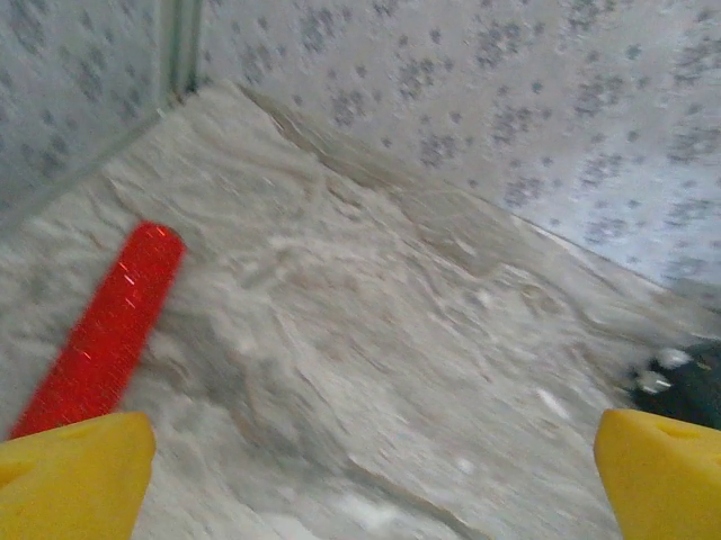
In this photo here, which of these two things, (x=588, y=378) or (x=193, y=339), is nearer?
(x=193, y=339)

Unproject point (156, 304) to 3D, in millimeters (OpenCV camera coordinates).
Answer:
(-136, 22, 284)

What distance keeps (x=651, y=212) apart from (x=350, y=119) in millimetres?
370

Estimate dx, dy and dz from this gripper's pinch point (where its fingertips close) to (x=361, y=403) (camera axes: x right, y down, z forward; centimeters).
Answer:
(-0.5, 6.1, 22.5)

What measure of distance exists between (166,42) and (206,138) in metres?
0.123

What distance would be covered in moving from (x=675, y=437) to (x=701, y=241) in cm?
57.0

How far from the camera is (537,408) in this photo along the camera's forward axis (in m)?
0.370

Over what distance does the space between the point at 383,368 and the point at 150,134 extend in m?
0.312

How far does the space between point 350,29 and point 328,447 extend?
1.325ft

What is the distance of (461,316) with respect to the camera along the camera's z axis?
1.340ft

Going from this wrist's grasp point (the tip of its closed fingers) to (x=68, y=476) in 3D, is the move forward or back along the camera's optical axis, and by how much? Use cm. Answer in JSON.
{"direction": "back", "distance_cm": 2.3}

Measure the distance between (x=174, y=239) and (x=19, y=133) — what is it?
160mm

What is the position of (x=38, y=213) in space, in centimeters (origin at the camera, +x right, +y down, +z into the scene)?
(-24.5, -4.3, 32.7)

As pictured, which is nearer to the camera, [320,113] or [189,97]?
[189,97]

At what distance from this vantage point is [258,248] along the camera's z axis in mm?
377

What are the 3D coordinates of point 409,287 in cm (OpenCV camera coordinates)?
(4.0, 1.6, 40.9)

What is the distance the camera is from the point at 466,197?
0.543 metres

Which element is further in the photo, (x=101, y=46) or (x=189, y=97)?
(x=189, y=97)

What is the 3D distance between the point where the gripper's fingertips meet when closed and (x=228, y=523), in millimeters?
199

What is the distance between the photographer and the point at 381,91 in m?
0.492

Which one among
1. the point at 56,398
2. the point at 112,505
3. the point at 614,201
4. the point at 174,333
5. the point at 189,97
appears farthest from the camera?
the point at 614,201

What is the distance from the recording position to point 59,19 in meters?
0.334

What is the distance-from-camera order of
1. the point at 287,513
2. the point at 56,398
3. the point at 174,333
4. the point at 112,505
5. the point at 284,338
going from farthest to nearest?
the point at 284,338, the point at 174,333, the point at 287,513, the point at 56,398, the point at 112,505

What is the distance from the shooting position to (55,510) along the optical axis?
6.8cm

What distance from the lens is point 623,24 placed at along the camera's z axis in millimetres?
401

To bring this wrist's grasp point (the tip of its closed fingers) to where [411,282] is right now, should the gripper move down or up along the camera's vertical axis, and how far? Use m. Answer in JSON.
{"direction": "up", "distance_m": 0.024}

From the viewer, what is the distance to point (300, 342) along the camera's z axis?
33.2cm
